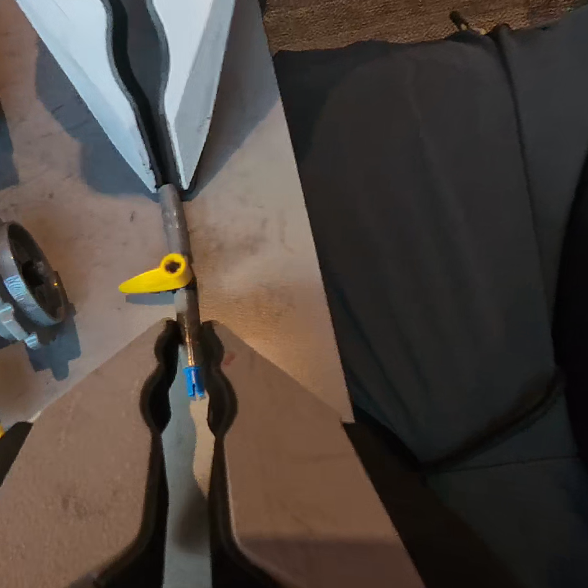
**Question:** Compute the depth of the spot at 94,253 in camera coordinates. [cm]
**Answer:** That's 15.9 cm.

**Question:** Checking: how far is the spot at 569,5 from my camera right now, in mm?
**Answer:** Its depth is about 1156 mm.

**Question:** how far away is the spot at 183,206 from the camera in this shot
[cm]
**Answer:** 16.8 cm.

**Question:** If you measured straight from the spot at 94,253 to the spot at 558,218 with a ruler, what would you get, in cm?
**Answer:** approx 22.3 cm

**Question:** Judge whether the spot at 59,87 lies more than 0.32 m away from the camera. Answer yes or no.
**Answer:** No

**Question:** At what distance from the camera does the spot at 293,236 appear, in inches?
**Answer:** 6.6 in, roughly.

